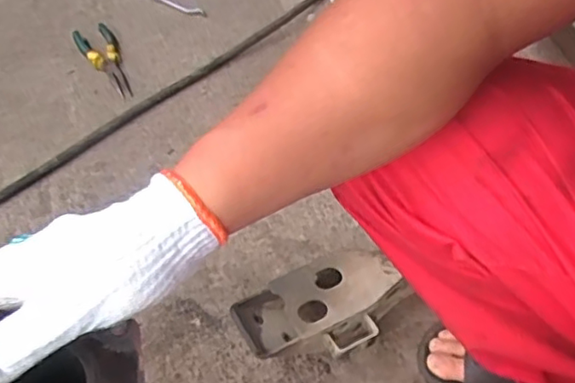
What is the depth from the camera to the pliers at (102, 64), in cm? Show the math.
Edges: (75, 30), (130, 97)
Real size parallel to the image plane ≈ 15.3 cm
Apparent size = √((130 − 75)² + (97 − 30)²) = 87 px
Focal length ≈ 600 px
Depth = focal length × real size ÷ apparent size = 600 × 15.3 ÷ 87 = 105.5 cm
